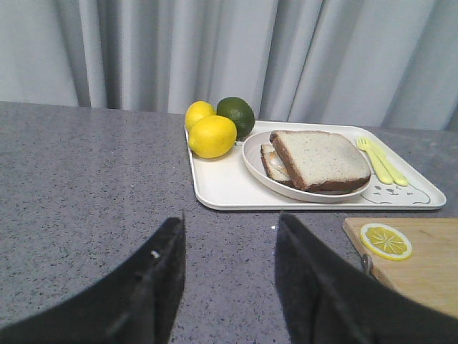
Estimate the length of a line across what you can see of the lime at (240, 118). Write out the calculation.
Real span ≈ 7.3 cm
Endpoints: (224, 98), (250, 131)
Apparent span = √((250 - 224)² + (131 - 98)²) = 42 px
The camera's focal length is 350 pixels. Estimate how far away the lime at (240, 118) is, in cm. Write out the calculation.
Distance from the camera = focal length × real span / apparent span = 350 × 7.3 / 42 = 60.8 cm
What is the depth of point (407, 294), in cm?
34.9
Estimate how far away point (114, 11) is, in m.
0.609
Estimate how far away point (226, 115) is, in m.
0.588
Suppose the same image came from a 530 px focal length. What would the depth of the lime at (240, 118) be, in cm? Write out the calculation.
Distance from the camera = focal length × real span / apparent span = 530 × 7.3 / 42 = 92.1 cm
